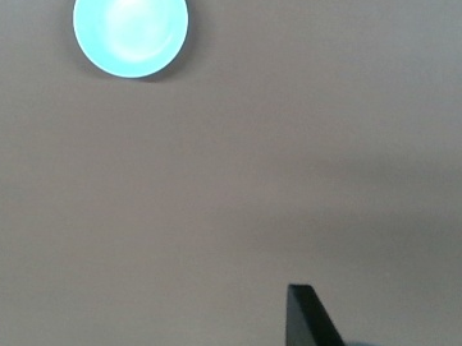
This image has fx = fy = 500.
Q1. What's the distance from the claw tips to the light blue bowl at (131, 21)? Give it in centimetres. Just the number.
A1. 41.9

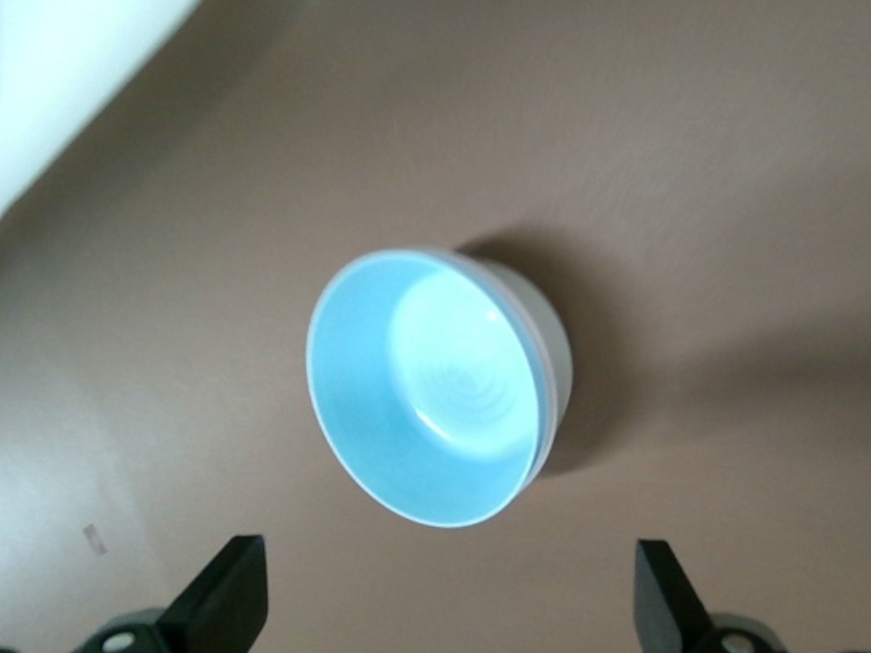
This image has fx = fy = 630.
Q2. What's the distance from the claw tips to the light blue bowl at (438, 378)? Give it in centimetres. Just the number.
A2. 14.9

